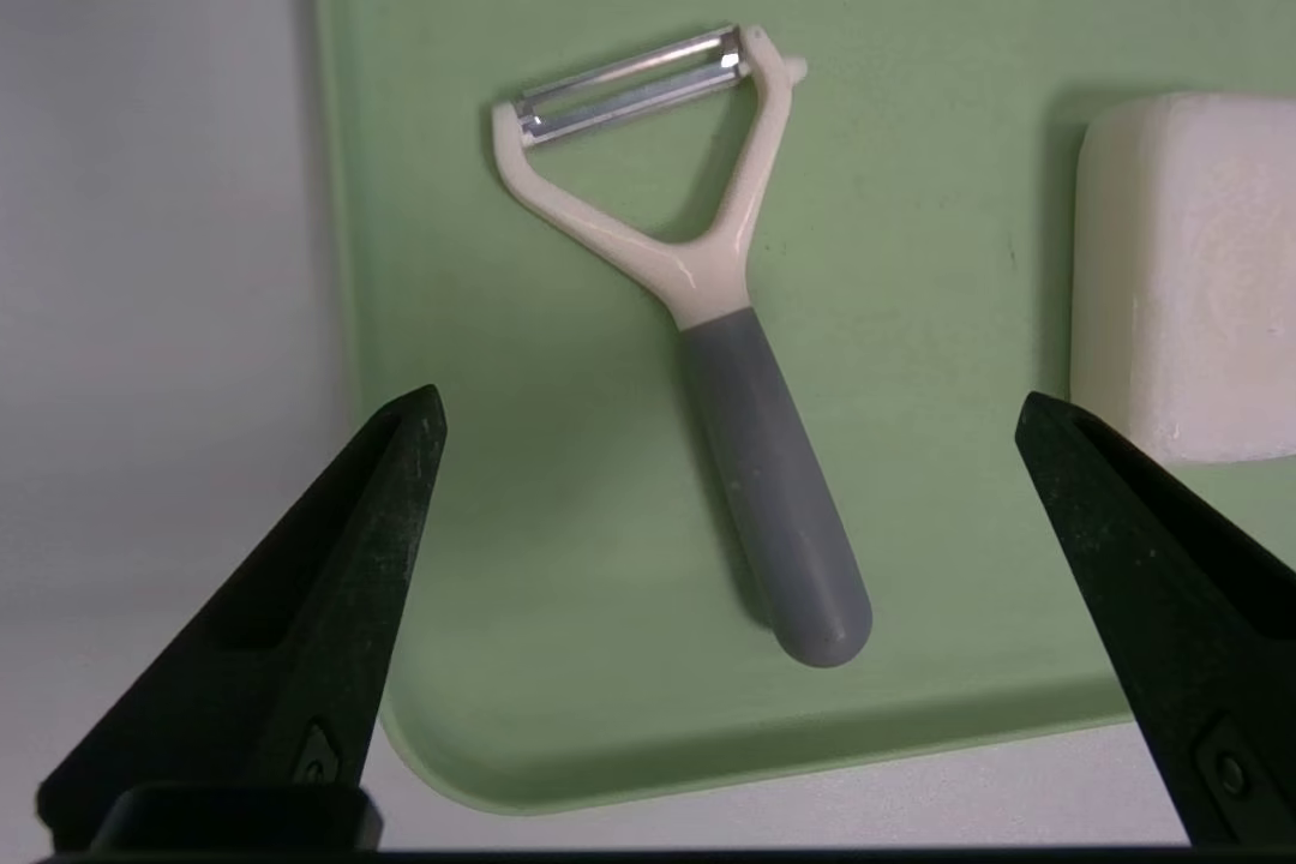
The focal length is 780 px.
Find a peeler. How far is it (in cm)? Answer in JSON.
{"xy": [689, 271], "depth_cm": 17.0}
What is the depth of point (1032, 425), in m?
0.12
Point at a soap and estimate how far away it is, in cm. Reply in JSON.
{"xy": [1217, 172], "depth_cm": 17.5}
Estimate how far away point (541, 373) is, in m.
0.18
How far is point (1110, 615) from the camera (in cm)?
9.8
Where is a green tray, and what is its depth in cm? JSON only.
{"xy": [599, 685], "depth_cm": 18.7}
